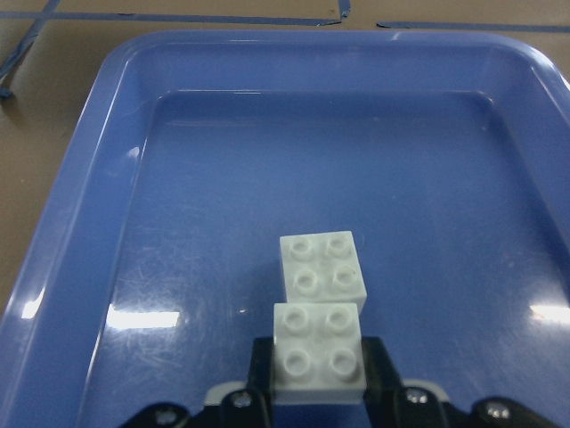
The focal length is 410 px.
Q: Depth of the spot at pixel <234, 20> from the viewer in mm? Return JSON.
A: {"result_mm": 330}
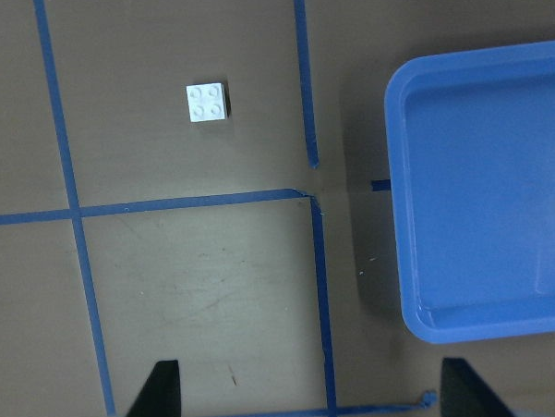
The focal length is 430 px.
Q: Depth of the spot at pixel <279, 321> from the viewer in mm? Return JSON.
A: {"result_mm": 441}
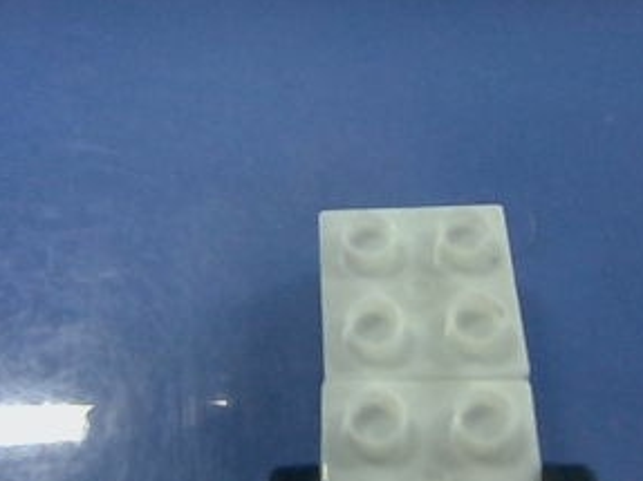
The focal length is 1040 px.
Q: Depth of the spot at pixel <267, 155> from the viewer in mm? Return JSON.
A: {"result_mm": 209}
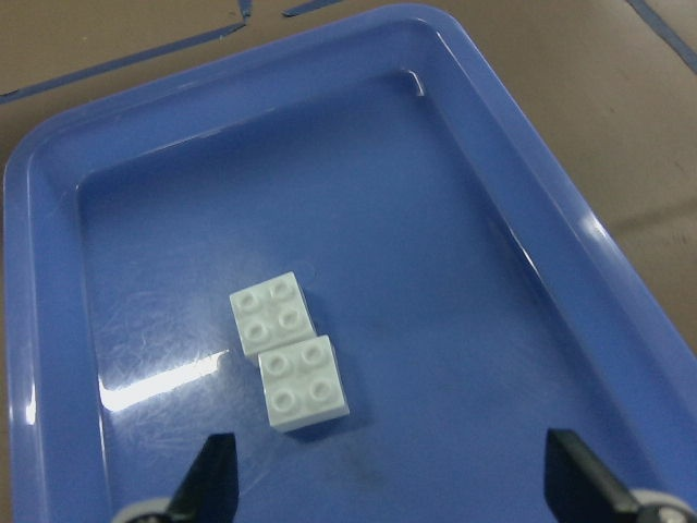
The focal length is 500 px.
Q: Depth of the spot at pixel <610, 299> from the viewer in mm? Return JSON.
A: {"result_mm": 205}
